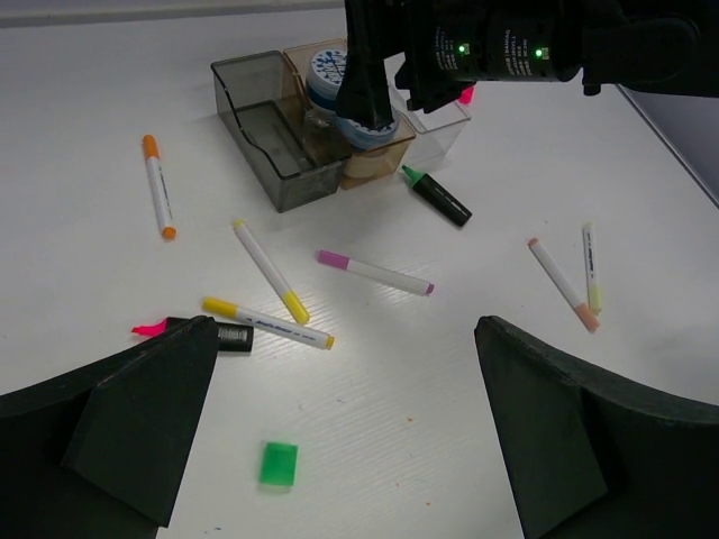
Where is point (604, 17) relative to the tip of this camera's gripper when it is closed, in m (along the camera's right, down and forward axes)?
(0.136, -0.155, 0.084)

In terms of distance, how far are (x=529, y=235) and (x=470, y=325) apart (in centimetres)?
15.4

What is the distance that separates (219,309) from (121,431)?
30.8 centimetres

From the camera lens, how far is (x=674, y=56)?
0.731 ft

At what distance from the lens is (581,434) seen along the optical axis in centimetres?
8.0

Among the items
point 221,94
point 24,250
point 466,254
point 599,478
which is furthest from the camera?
point 466,254

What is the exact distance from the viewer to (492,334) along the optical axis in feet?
0.44

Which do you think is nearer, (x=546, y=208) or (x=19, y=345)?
(x=19, y=345)

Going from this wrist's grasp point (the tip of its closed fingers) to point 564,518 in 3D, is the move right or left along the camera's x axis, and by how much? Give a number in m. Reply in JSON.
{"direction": "right", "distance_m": 0.047}

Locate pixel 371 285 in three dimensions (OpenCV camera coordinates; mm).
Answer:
(9, 10, 447)

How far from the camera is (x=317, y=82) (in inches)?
18.24

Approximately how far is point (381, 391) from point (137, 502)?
0.31 m

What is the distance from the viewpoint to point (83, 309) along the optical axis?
1.216 feet

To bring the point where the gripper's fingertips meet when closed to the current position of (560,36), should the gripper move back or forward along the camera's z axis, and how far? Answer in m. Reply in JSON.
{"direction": "forward", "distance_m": 0.099}

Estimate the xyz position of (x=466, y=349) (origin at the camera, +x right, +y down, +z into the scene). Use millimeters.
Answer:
(105, 74, 441)

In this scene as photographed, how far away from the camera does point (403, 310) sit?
44.3 cm

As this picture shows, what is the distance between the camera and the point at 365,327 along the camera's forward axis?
426mm

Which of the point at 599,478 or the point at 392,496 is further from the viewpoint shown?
the point at 392,496

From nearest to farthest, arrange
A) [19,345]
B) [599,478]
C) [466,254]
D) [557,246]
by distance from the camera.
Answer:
[599,478], [19,345], [466,254], [557,246]

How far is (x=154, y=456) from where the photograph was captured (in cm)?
10.8

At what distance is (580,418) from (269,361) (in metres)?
0.34

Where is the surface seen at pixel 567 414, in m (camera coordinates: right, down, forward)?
(0.040, 0.027, 0.085)

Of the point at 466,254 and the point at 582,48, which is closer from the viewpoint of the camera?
the point at 582,48

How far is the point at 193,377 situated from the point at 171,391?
0.051 feet

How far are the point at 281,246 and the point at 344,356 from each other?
0.13 metres

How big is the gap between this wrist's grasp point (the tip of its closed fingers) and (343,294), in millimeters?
286

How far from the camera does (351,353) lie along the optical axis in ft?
1.35
